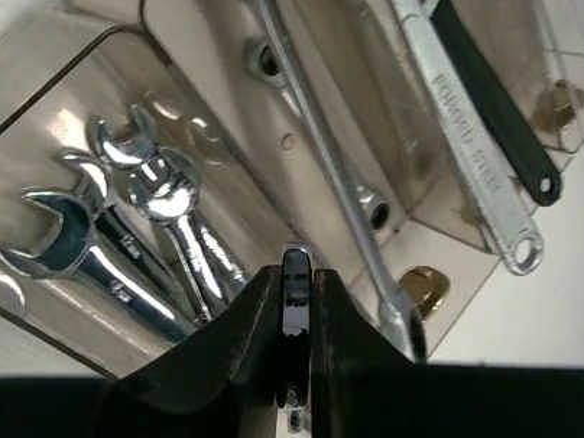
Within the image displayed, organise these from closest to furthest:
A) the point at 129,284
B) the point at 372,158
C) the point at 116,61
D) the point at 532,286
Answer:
the point at 116,61 < the point at 129,284 < the point at 372,158 < the point at 532,286

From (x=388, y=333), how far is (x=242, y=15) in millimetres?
171

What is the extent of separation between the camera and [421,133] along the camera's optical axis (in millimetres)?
288

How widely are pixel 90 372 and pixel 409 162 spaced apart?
19.7 cm

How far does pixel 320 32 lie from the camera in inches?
10.07

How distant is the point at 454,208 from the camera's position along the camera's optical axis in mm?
312

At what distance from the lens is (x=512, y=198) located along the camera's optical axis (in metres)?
0.287

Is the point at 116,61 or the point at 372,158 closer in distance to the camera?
the point at 116,61

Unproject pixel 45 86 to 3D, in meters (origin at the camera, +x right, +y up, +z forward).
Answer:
(-0.058, 0.031, 0.135)

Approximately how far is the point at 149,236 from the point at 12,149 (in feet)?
0.207

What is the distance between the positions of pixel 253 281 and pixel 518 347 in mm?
482

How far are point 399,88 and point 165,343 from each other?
0.678 ft

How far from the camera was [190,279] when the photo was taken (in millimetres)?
252

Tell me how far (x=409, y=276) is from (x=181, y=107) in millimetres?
165

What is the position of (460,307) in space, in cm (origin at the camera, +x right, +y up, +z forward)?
(8.9, -4.6, 29.4)

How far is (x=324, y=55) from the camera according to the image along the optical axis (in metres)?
0.262

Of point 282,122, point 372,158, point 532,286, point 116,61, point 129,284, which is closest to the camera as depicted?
point 116,61

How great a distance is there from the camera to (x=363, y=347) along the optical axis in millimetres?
91

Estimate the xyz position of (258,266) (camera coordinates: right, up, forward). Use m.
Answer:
(-0.016, -0.023, 0.279)

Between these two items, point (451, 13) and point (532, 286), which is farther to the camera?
point (532, 286)

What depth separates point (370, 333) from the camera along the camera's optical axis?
3.84 inches

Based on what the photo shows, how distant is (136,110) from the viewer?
21.4 cm

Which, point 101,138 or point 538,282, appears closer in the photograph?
point 101,138
